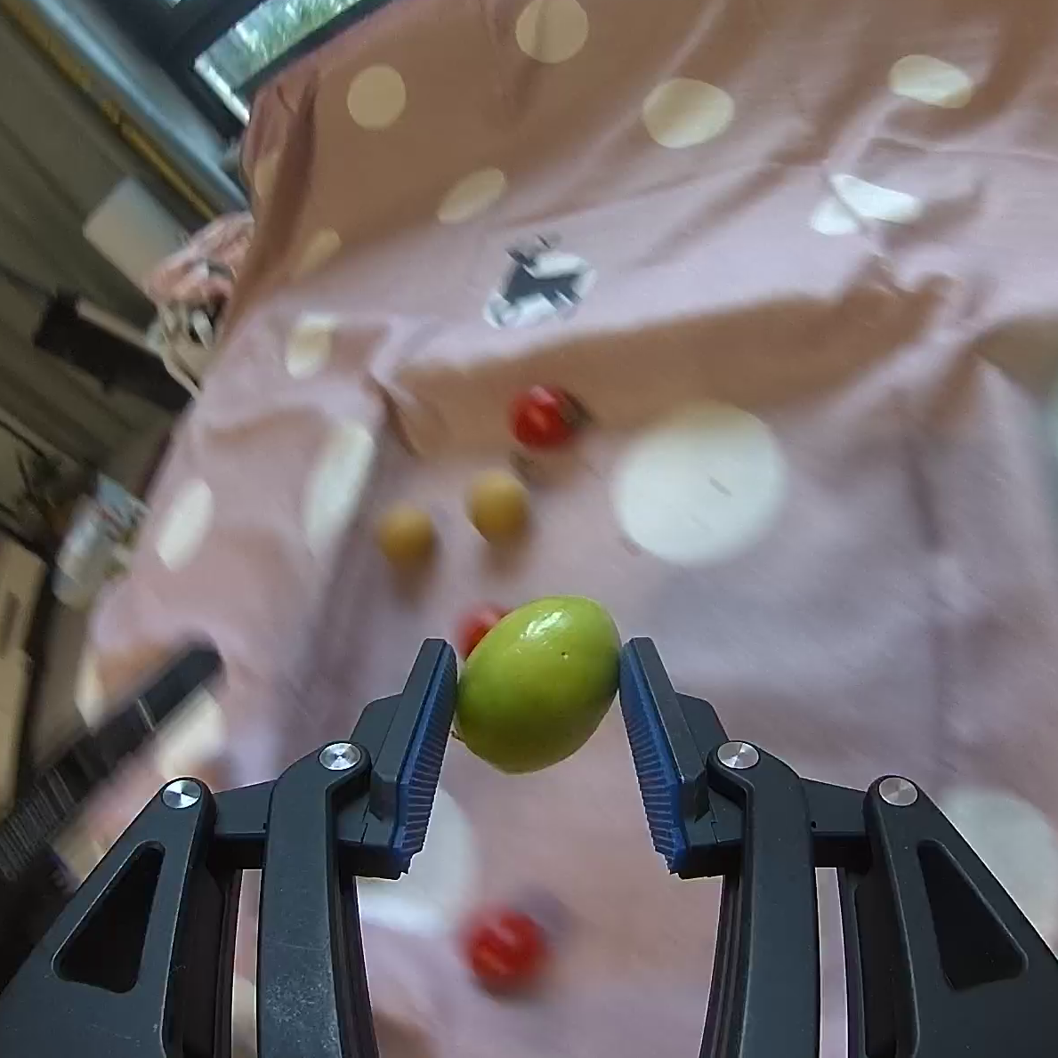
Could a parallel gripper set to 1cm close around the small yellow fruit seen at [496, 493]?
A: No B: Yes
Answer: A
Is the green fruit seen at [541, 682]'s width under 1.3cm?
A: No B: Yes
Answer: A
